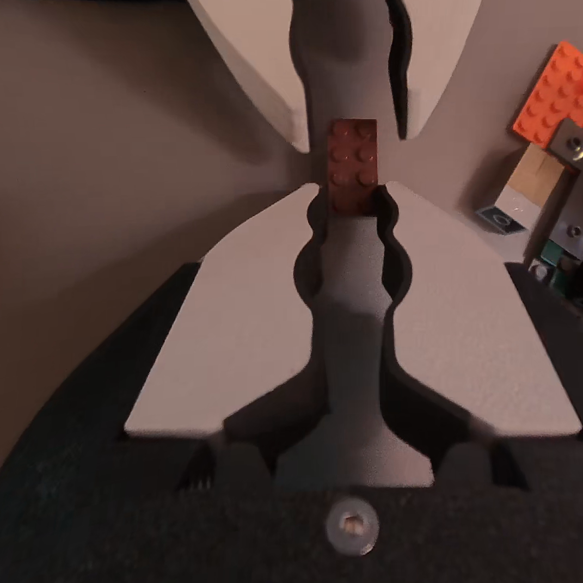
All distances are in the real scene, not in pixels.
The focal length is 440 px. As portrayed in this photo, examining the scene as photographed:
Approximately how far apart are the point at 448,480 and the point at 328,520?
0.054 ft

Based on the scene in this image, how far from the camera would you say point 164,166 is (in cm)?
15.4

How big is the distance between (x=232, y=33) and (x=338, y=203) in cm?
5.7

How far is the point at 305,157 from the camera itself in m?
0.15

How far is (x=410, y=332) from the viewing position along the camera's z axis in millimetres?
78

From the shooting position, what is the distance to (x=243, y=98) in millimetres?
154

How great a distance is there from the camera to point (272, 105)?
115mm

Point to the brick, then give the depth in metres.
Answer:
(354,164), 0.134 metres

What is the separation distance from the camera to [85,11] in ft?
0.50

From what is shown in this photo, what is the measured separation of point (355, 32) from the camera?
15.5cm

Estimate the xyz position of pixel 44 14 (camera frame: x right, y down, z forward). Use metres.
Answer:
(-0.084, -0.097, 0.151)

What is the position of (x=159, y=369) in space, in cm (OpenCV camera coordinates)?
(-2.0, 1.2, 7.9)

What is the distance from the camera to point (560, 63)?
0.501 feet

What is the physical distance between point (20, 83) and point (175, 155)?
5.5 centimetres
